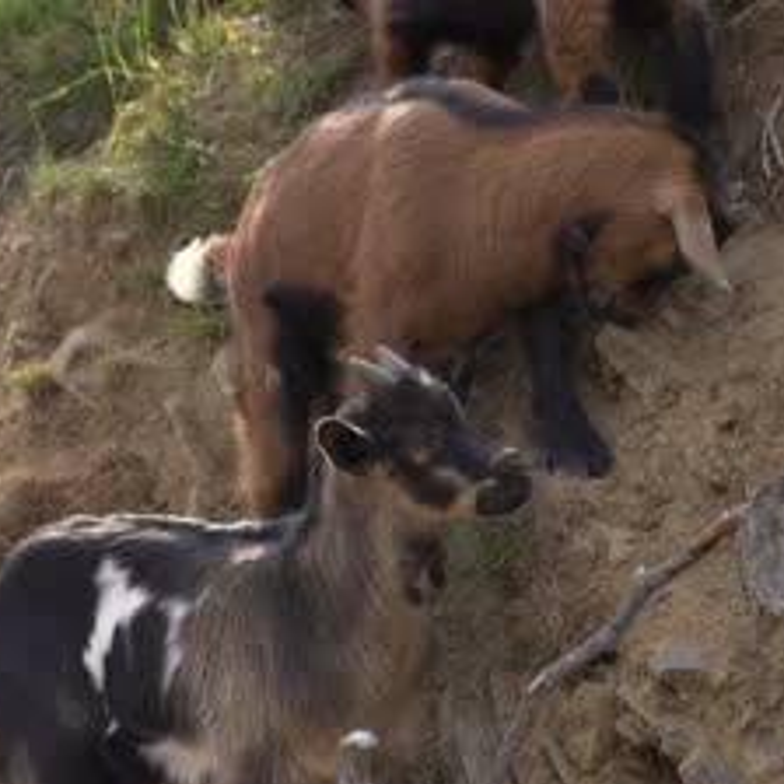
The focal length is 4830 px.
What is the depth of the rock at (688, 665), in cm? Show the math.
Edge pixels: (649, 669), (717, 669)
Real size ≈ 15.2 cm
Size in pixels = 717 − 649 = 68 px
Depth = focal length × real size ÷ size in pixels = 4830 × 15.2 ÷ 68 = 1079.6 cm
